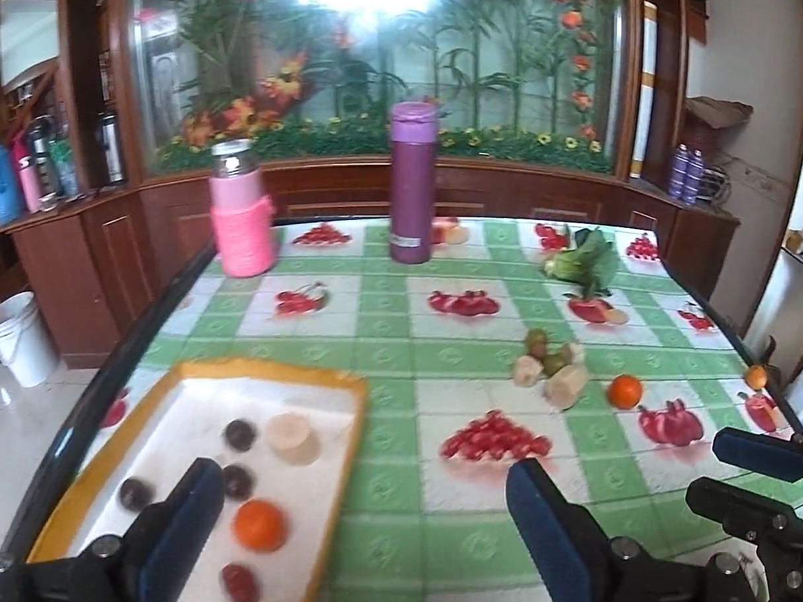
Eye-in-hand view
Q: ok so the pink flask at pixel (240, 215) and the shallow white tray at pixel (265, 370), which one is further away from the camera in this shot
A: The pink flask.
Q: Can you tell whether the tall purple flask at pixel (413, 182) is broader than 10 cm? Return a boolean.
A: False
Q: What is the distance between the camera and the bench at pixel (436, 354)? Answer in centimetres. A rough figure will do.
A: 40 cm.
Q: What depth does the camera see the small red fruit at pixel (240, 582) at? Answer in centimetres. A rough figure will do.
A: 21 cm.
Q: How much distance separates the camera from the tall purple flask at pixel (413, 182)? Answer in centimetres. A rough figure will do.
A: 49 cm.
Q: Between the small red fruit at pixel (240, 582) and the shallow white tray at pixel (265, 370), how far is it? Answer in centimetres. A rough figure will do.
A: 18 cm.
